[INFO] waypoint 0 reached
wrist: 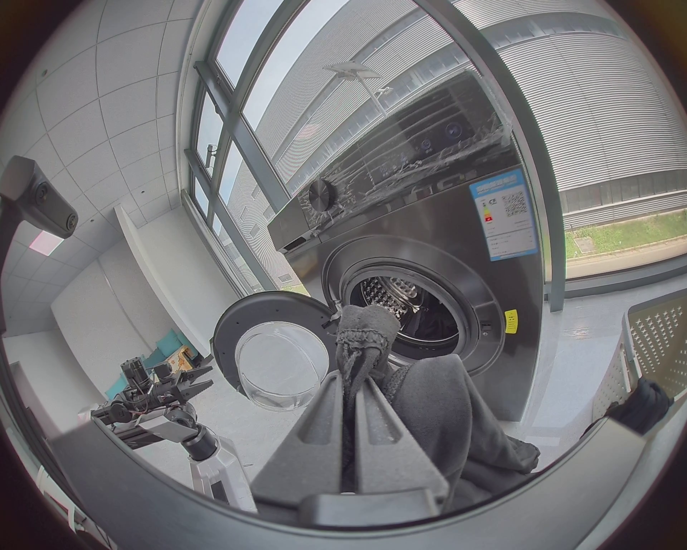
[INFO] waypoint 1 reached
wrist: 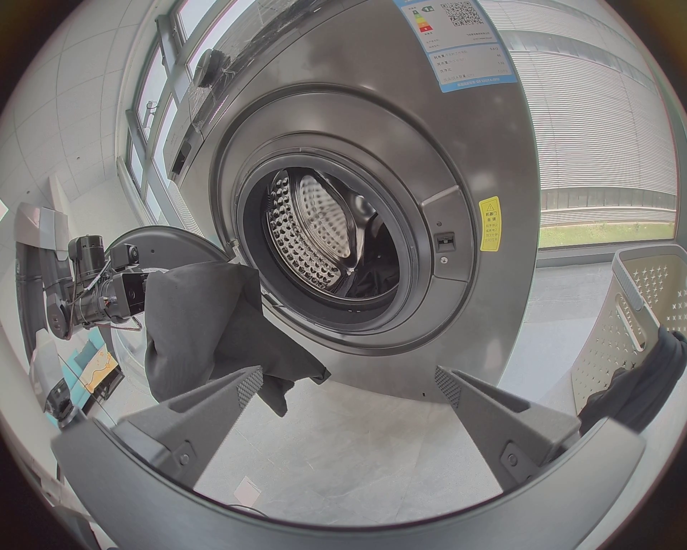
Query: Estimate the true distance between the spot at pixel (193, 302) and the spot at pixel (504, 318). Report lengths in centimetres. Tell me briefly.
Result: ~37.4 cm
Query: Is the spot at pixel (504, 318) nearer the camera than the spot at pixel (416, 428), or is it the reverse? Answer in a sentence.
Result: That would be the spot at pixel (504, 318).
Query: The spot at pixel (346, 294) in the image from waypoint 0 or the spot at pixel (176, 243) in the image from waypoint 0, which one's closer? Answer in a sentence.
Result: The spot at pixel (346, 294) in the image from waypoint 0 is in front.
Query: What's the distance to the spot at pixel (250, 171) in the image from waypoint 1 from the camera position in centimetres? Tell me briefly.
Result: Looks like 22.6 cm.
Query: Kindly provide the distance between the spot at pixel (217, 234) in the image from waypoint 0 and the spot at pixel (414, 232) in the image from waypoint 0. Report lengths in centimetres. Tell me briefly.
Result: approx 402.7 cm
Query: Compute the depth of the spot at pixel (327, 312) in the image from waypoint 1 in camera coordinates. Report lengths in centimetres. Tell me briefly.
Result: 40.2 cm or so.
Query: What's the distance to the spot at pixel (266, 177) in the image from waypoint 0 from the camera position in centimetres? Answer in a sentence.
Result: Its depth is about 130.0 cm.
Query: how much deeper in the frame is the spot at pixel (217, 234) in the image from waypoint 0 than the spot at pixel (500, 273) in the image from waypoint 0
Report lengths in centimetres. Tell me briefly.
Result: Around 300.9 cm deeper.
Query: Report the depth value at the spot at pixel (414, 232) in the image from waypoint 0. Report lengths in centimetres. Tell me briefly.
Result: Around 27.2 cm.
